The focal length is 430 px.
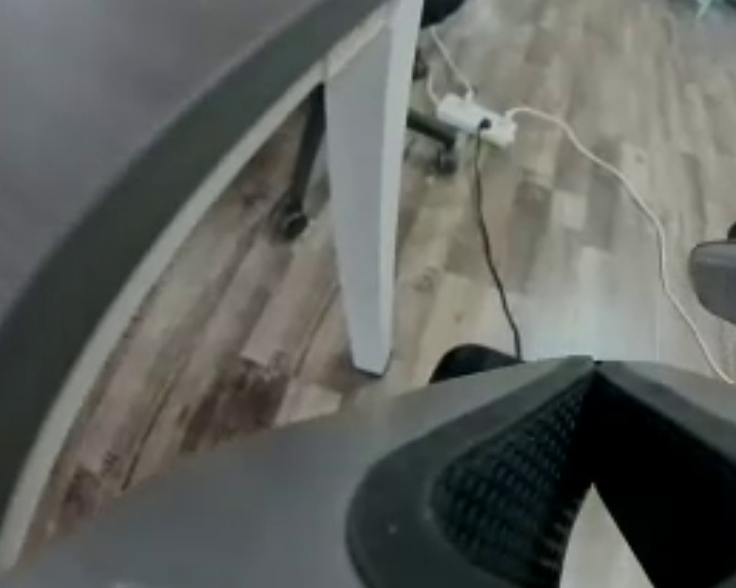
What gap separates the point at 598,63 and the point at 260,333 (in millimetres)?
1455

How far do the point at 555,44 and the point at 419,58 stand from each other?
0.632 m

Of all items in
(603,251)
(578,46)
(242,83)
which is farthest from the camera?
(578,46)

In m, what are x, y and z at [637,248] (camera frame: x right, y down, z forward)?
(0.659, -0.083, 0.949)

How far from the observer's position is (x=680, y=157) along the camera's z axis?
1.096 m

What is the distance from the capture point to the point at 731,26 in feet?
5.366

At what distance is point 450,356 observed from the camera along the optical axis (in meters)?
0.582

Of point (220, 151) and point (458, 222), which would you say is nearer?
point (220, 151)

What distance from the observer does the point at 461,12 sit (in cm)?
143.0

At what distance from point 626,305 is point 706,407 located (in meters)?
0.962

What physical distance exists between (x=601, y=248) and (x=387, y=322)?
596 millimetres

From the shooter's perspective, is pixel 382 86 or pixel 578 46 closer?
pixel 382 86

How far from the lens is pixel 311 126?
971 millimetres

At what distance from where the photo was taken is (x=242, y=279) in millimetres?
946

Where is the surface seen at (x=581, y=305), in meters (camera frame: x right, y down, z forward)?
(0.448, 0.045, 0.890)

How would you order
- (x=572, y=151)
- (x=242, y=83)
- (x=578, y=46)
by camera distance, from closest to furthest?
(x=242, y=83), (x=572, y=151), (x=578, y=46)

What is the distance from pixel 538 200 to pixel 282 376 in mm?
694

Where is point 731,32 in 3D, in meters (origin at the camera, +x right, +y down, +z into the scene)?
(2.061, -1.509, 1.588)

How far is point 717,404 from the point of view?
67 mm

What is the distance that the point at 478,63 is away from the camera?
127.9 cm

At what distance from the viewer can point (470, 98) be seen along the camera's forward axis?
111.6cm

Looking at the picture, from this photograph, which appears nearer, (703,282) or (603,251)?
(703,282)

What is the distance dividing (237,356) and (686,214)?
1163 millimetres
